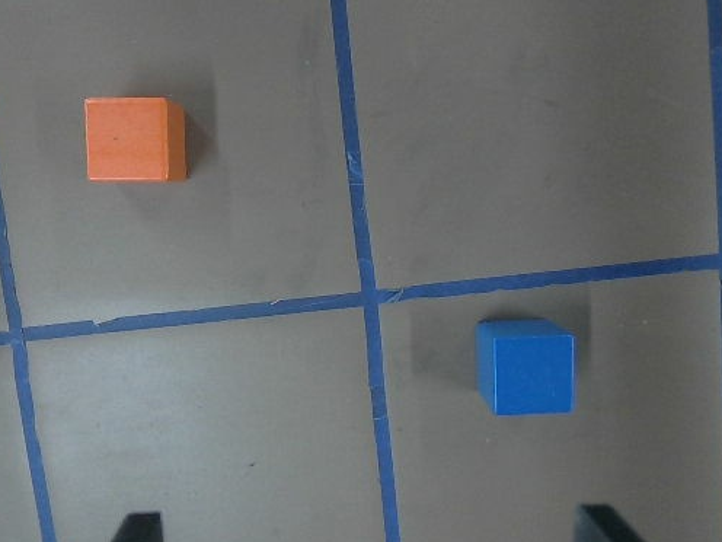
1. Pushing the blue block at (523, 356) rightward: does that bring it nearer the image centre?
no
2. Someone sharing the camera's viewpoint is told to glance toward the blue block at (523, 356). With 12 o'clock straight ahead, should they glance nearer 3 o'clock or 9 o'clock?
3 o'clock
